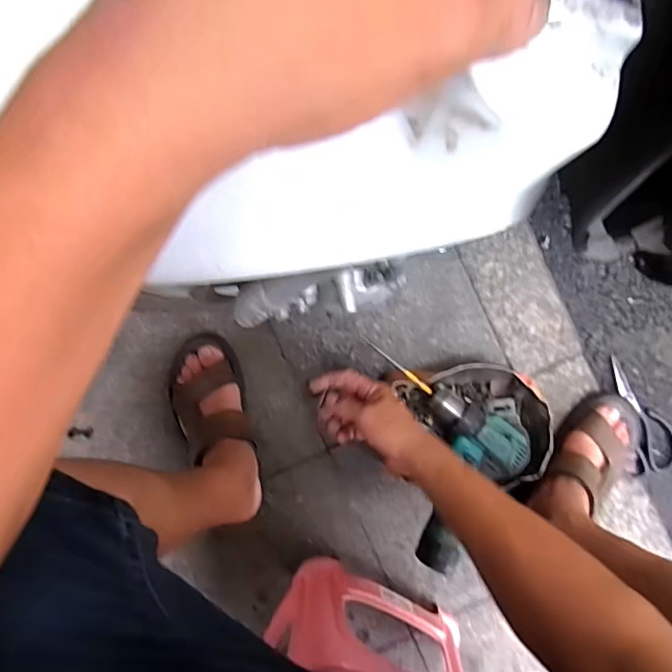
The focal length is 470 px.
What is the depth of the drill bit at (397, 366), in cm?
61.8
